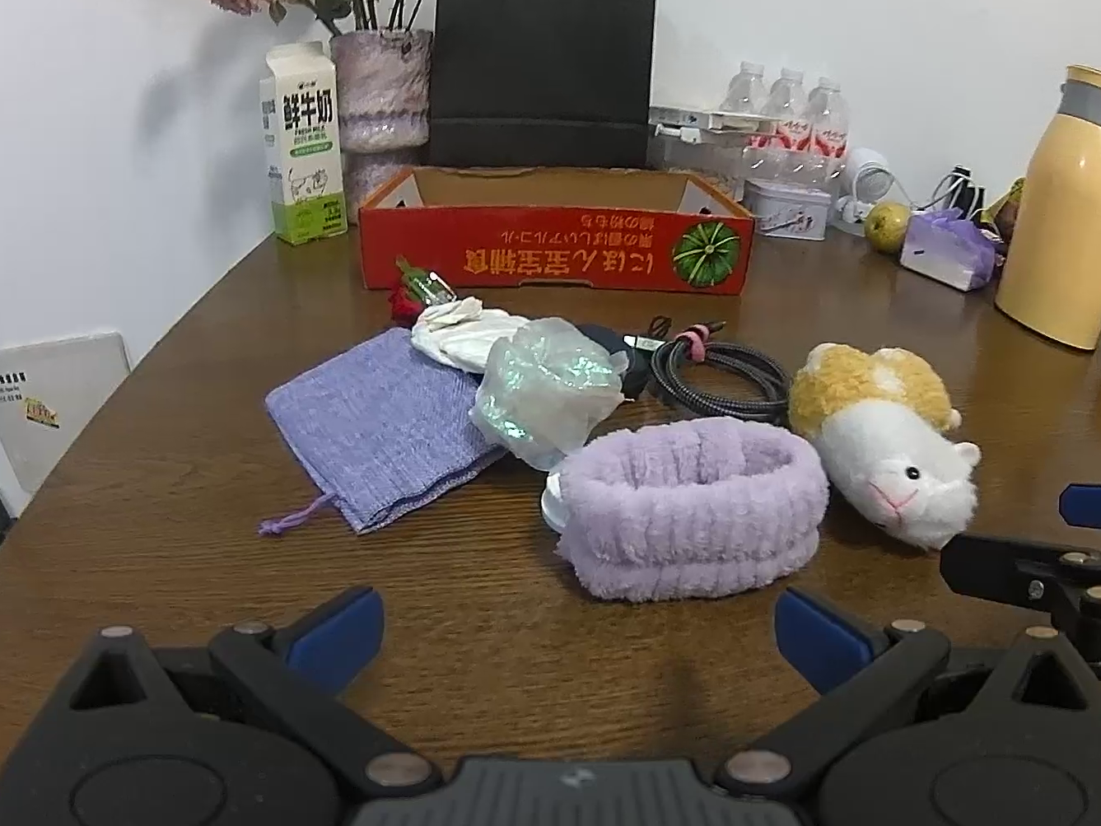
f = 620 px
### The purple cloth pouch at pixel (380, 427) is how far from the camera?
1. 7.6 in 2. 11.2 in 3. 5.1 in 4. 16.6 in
2

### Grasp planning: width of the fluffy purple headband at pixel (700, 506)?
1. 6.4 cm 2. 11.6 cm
1

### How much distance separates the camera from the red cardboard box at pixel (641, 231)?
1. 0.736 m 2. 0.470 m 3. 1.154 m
2

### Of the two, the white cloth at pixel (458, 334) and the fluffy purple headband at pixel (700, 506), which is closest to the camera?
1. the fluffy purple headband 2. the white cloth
1

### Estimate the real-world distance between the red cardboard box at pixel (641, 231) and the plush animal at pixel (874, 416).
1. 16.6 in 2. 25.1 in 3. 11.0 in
3

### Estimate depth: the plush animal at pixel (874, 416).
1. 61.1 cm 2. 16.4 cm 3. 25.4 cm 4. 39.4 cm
3

